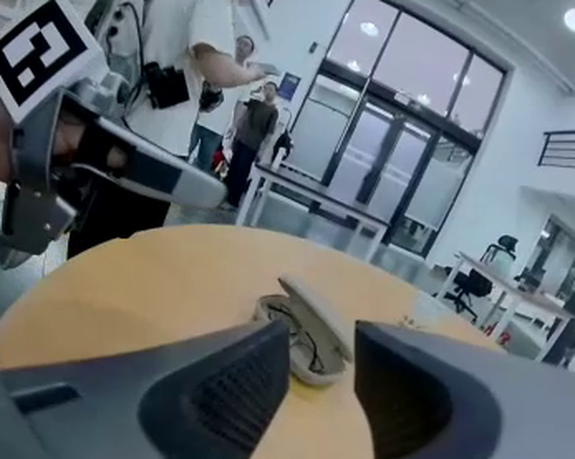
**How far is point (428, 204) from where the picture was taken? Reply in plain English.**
Point (428, 204) sits about 4.27m away.

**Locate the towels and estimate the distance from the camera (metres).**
I'd need a view that shows the towels, and this one doesn't.

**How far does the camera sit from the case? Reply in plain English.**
Its depth is about 0.36m.

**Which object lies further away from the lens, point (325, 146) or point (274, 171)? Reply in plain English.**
It would be point (325, 146).

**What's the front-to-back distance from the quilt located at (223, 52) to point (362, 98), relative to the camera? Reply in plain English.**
I don't see the quilt anywhere in the frame.

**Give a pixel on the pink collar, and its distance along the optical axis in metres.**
I don't see any pink collar in this image.

